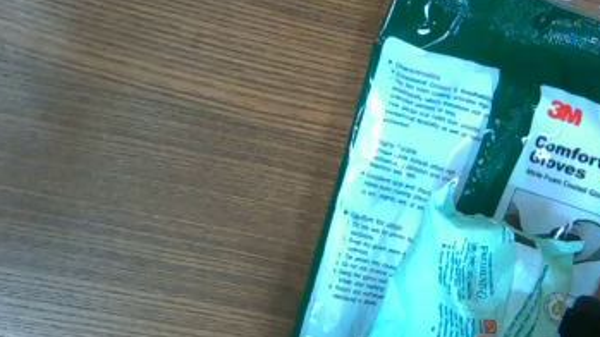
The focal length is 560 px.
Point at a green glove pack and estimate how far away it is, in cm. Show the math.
Position in the image: (511, 109)
Opposite edges: (338, 185), (599, 281)
Span in the image = √((599 - 338)² + (281 - 185)²) = 278 px
Real span ≈ 12.5 cm
Distance from the camera = focal length × real span / span in the image = 560 × 12.5 / 278 = 25.2 cm
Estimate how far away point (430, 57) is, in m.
0.240
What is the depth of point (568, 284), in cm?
22.6
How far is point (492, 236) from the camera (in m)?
0.213
